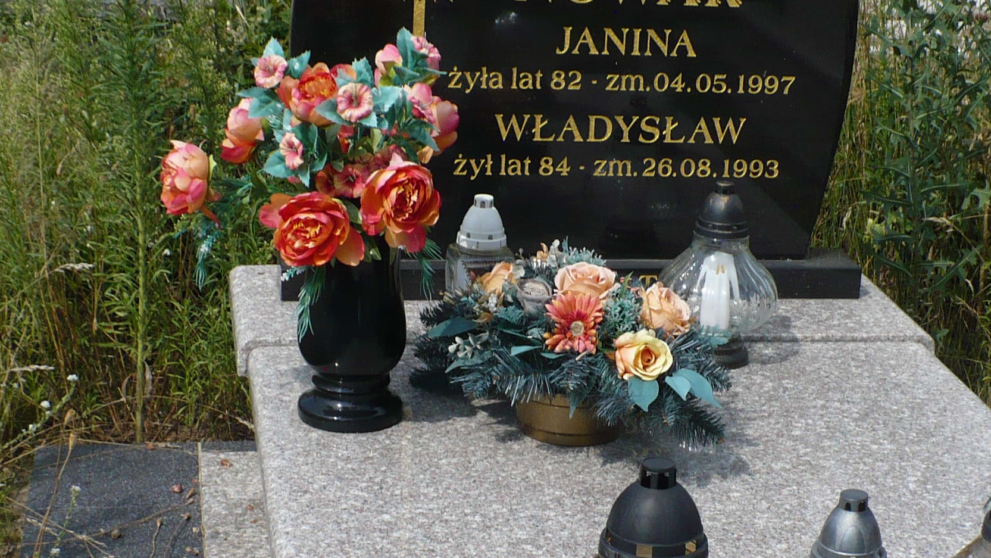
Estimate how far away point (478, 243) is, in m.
3.070
